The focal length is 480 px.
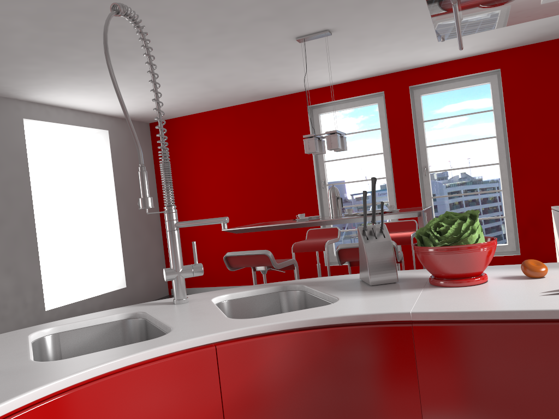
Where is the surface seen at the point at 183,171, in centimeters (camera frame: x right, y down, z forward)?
(-141, -56, 708)

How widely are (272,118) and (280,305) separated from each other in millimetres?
5077

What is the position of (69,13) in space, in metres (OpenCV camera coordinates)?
(-1.42, -1.32, 3.27)

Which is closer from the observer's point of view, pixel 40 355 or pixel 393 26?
pixel 40 355

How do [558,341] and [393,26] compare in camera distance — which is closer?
[558,341]

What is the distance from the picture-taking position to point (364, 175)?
6.19 metres

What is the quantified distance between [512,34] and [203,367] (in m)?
5.00

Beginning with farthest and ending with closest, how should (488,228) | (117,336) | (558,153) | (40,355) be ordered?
1. (488,228)
2. (558,153)
3. (117,336)
4. (40,355)

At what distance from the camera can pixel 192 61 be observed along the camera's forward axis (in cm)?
459

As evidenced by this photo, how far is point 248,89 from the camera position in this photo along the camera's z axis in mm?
5904

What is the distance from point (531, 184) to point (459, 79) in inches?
57.6

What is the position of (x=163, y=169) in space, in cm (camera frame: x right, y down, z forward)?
(-37, -13, 153)

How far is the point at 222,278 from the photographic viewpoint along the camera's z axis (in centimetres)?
691

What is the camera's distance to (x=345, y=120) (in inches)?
246

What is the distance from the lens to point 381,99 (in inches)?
238

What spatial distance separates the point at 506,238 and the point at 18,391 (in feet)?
18.6

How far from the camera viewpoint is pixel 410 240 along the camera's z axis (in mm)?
4607

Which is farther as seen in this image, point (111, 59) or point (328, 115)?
point (328, 115)

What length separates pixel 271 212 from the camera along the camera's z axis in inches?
259

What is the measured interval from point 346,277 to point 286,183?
190 inches

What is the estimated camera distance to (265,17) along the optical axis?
146 inches

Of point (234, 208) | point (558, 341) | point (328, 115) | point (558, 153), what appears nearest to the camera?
point (558, 341)

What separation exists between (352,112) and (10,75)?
151 inches
